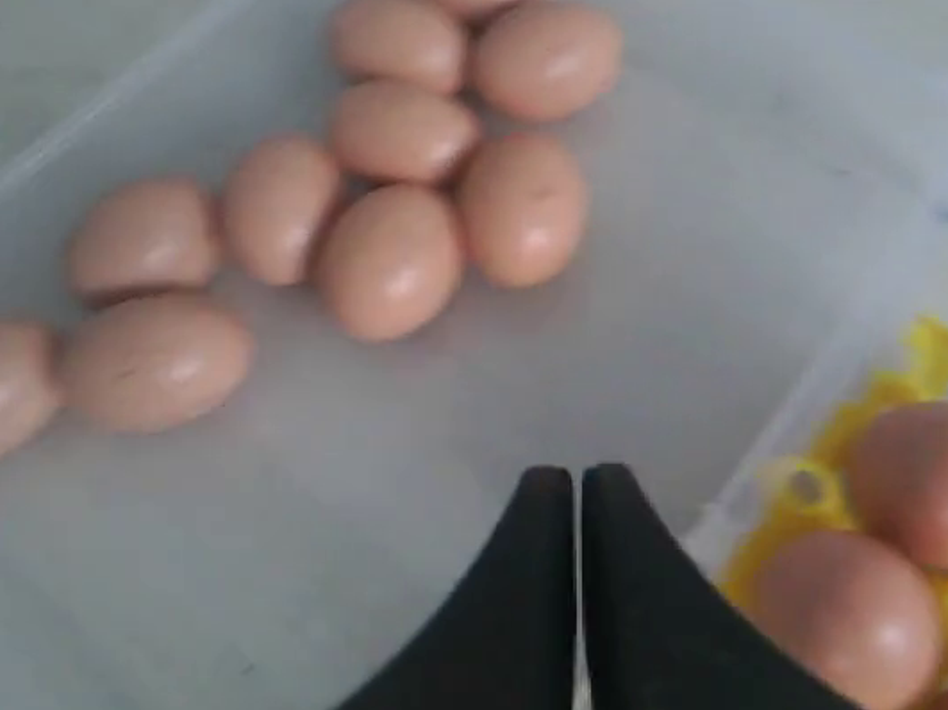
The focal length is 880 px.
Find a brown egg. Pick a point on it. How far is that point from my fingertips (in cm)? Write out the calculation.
Where the fingertips would meet: pixel (576, 532), depth ~ 12.0 cm
Brown egg: pixel (152, 364), depth ~ 26.9 cm
Forward = object depth - fingertip depth = 26.9 - 12.0 = 14.9 cm
Right of the fingertips ~ -12.7 cm
Down from the fingertips ~ -0.9 cm
Straight-line distance = sqrt(forward**2 + right**2 + down**2) = sqrt(14.9**2 + (-12.7)**2 + (-0.9)**2) = 19.6 cm
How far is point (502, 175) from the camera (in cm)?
29.1
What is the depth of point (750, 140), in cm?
34.6
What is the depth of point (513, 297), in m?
0.322
